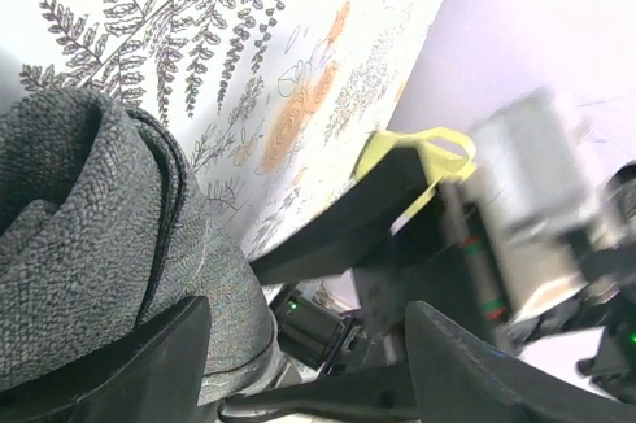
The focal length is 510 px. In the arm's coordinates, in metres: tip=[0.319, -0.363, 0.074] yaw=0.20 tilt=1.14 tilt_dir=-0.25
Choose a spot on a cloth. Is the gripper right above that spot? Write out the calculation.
Cloth: pixel (61, 226)
Going straight down, the gripper lands at: (212, 261)
Offset right in the picture ≈ -0.016 m
Offset up in the picture ≈ 0.068 m
Picture right, in the arm's axes = (cos(yaw), sin(yaw)) = (cos(0.20), sin(0.20)) = (0.980, 0.199)
Picture up, in the arm's axes = (-sin(yaw), cos(yaw)) = (-0.199, 0.980)
Move = offset right · picture right + offset up · picture up = -0.016 · (0.980, 0.199) + 0.068 · (-0.199, 0.980) = (-0.029, 0.063) m
Target = tip + move = (0.319, -0.363) + (-0.029, 0.063) = (0.290, -0.300) m
Distance to move = √((-0.029)² + 0.063²) = 0.069 m
Lined up (within 0.02 m)? 0.069 ≥ 0.02, so no
